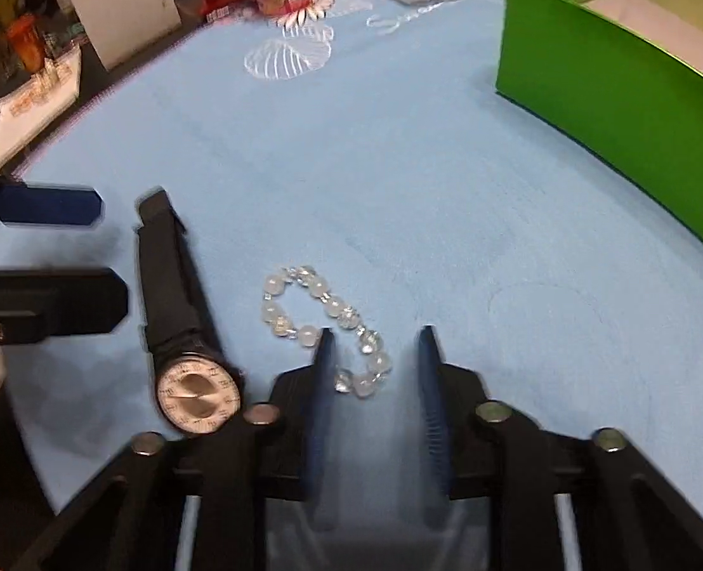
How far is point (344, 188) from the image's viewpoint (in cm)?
17.2

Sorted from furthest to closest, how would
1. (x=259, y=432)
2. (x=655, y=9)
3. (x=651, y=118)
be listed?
1. (x=655, y=9)
2. (x=651, y=118)
3. (x=259, y=432)

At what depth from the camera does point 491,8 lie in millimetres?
246

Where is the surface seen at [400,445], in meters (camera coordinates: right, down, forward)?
(0.015, 0.053, 0.120)

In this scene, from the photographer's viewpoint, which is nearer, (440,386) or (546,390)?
(440,386)

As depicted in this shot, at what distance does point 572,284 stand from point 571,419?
0.053 meters

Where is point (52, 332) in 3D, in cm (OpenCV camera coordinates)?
(-7.5, 1.4, 7.7)

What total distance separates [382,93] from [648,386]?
0.648 ft

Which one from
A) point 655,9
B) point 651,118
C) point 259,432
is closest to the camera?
point 259,432

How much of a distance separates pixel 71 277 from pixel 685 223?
0.237m

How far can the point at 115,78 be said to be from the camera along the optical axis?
10.83 inches

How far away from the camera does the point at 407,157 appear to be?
0.176 meters

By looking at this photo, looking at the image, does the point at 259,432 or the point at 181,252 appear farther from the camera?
the point at 181,252

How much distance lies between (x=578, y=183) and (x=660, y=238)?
0.160 feet

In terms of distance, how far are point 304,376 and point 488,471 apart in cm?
5.3

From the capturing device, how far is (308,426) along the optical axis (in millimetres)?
84

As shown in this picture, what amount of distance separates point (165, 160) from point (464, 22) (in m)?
0.233

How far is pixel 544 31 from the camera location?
0.137 meters

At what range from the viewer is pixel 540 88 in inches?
6.43

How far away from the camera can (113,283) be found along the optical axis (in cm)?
8.7

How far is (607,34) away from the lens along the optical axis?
0.111 metres

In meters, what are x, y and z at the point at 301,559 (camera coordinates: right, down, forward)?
(-0.018, 0.092, 0.106)

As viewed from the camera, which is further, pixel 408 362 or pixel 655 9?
pixel 655 9
